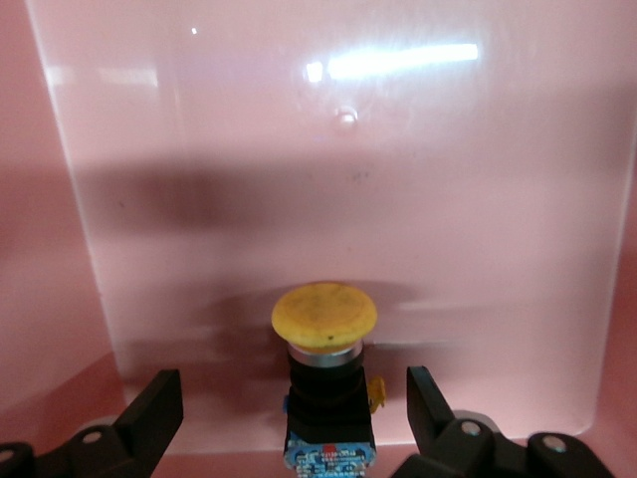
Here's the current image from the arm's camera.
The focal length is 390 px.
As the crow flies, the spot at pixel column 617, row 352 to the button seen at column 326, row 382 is 123 mm.
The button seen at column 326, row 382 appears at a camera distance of 145 mm.
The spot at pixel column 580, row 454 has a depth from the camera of 93 mm.
